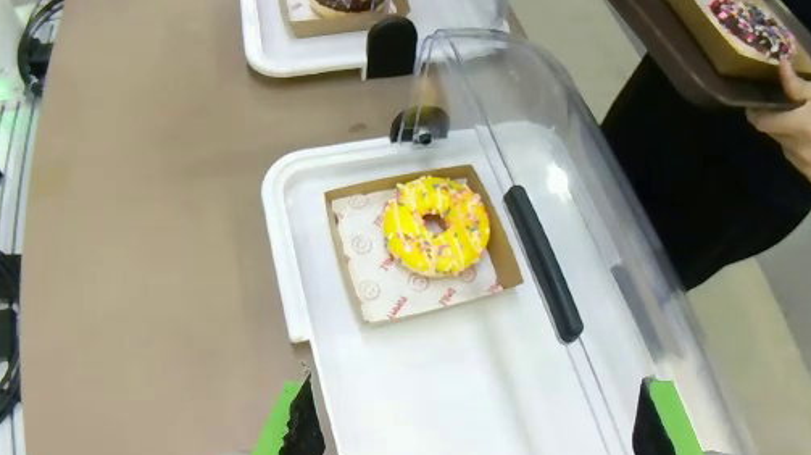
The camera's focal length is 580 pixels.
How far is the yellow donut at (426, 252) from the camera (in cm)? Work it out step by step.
Actual span: about 9.3 cm
Opposite edges: (382, 225), (489, 225)
Span in the image = 489 - 382 = 107 px
Depth = focal length * actual span / span in the image = 580 * 9.3 / 107 = 50.4 cm
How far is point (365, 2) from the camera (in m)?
0.645
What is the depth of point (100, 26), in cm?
59.7
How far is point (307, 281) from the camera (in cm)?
47.9
